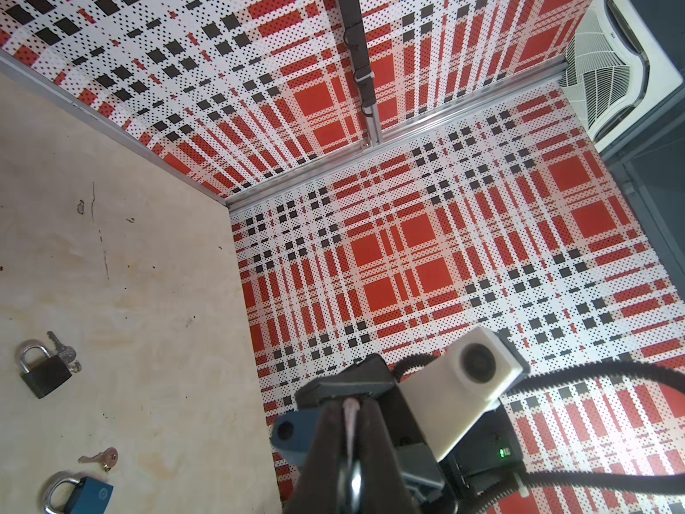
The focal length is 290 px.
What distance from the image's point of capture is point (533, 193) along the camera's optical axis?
2.261ft

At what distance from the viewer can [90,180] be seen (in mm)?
443

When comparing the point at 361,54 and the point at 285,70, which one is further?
the point at 285,70

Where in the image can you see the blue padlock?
[292,434]

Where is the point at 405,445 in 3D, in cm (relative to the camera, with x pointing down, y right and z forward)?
(10.7, 3.8, 17.6)

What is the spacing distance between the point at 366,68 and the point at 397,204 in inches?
12.67

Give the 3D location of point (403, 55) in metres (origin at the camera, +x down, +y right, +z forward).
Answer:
(-0.374, 0.122, 0.567)

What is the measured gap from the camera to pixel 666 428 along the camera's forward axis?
55.6cm

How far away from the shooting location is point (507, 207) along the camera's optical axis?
69.7 centimetres

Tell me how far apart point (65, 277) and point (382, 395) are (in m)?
0.418

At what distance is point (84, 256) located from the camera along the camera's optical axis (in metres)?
0.398

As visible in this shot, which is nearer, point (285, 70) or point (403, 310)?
point (285, 70)

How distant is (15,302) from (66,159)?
0.204 metres

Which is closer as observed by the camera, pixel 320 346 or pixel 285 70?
pixel 285 70

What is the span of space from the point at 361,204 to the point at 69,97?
59.0 cm

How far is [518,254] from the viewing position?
2.209 ft

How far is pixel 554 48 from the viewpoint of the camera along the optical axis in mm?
671

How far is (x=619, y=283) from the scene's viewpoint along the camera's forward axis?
0.614m
